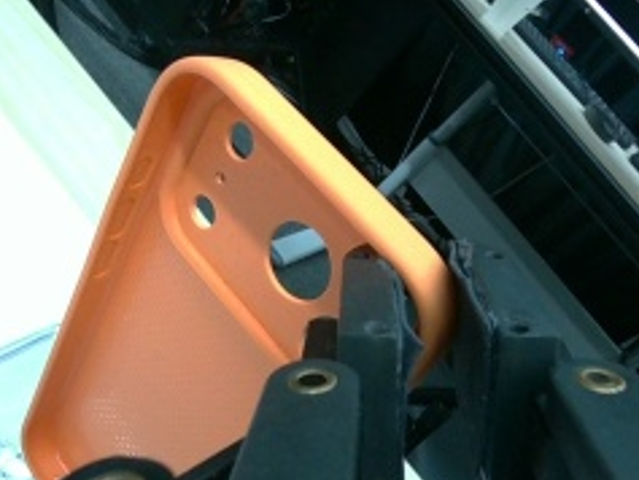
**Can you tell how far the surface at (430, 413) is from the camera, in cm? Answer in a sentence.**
It's about 66.5 centimetres away.

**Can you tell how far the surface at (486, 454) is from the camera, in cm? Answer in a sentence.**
It's about 7.6 centimetres away.

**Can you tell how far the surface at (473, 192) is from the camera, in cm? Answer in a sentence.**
It's about 154.1 centimetres away.

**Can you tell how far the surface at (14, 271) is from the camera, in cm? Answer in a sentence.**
It's about 27.6 centimetres away.

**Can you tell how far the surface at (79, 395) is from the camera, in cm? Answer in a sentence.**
It's about 17.3 centimetres away.

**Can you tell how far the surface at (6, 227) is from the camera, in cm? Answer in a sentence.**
It's about 28.7 centimetres away.

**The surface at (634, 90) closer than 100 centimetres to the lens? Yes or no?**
no

